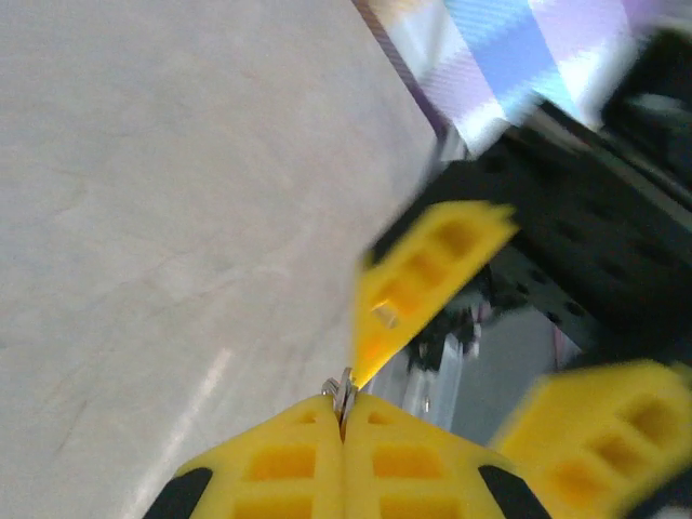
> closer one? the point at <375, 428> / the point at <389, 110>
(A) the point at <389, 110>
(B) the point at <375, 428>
(B) the point at <375, 428>
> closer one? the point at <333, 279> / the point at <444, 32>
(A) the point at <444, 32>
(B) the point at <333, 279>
(B) the point at <333, 279>
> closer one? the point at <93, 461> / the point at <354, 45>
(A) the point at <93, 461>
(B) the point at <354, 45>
(A) the point at <93, 461>
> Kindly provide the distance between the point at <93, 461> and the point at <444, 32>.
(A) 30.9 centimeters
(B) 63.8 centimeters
(B) 63.8 centimeters
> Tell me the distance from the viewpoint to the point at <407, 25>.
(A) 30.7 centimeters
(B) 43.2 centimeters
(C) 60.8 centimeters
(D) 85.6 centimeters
(C) 60.8 centimeters
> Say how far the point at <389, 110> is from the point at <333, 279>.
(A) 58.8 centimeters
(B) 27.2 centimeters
(B) 27.2 centimeters
